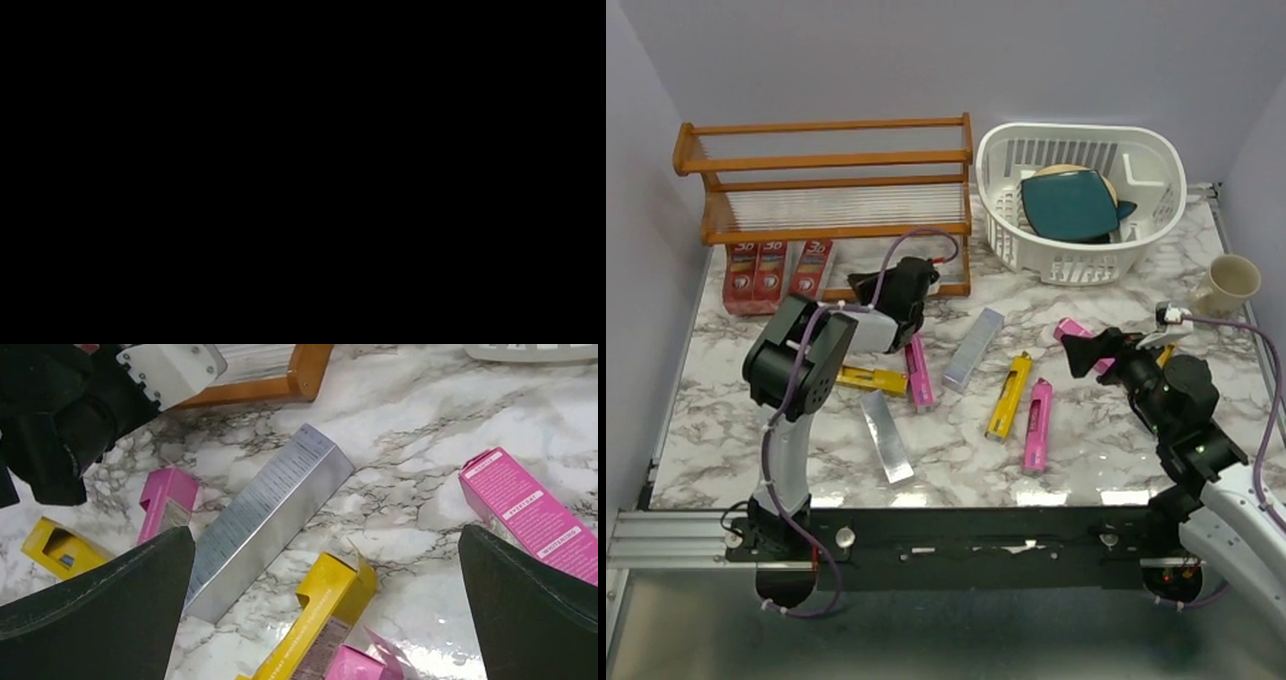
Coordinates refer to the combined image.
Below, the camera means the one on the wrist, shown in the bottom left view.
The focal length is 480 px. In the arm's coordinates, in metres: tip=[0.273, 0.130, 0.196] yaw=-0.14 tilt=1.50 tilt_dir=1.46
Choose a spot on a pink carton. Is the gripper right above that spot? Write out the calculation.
Pink carton: pixel (558, 533)
Spot straight below the gripper: (461, 666)
Gap right in the image ≈ 0.072 m
Gap up in the image ≈ 0.055 m
Image right, in the arm's axes = (cos(yaw), sin(yaw)) = (cos(-0.14), sin(-0.14)) = (0.990, -0.140)
Image up, in the arm's axes = (-sin(yaw), cos(yaw)) = (0.140, 0.990)
Move = gap right · image right + gap up · image up = 0.072 · (0.990, -0.140) + 0.055 · (0.140, 0.990) = (0.079, 0.044) m
Target = tip + move = (0.273, 0.130) + (0.079, 0.044) = (0.352, 0.174) m
Distance to move = √(0.079² + 0.044²) = 0.090 m
Lined up (within 0.02 m)? 0.090 ≥ 0.02, so no
